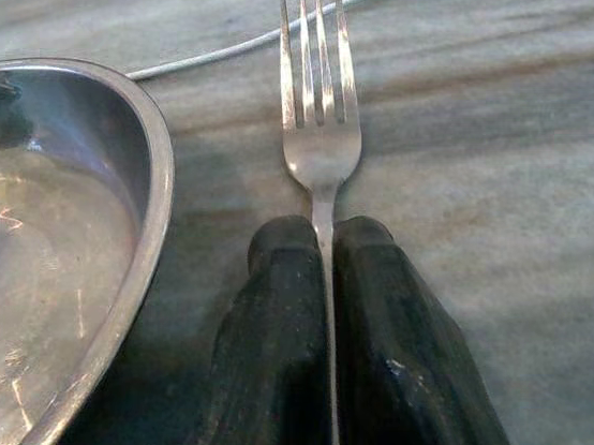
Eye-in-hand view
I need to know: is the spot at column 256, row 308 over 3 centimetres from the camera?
yes

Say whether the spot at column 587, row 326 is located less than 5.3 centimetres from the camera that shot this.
no

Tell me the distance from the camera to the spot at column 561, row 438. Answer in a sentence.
The camera is 7.7 centimetres from the spot at column 561, row 438.

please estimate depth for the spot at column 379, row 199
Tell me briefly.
11.6 centimetres.

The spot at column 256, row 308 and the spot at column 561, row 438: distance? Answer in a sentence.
It's about 5.8 centimetres.

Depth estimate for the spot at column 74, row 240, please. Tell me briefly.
About 12.2 centimetres from the camera.

